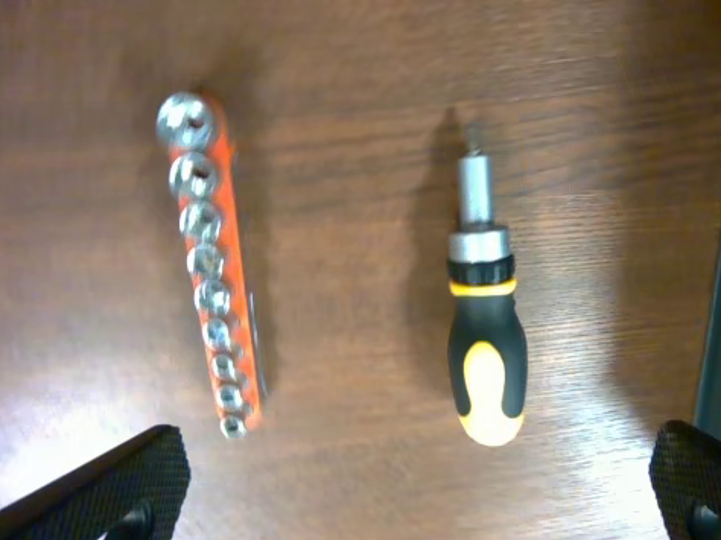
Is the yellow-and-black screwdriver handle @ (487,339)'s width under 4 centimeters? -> Yes.
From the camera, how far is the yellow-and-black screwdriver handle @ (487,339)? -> 17.4 centimeters.
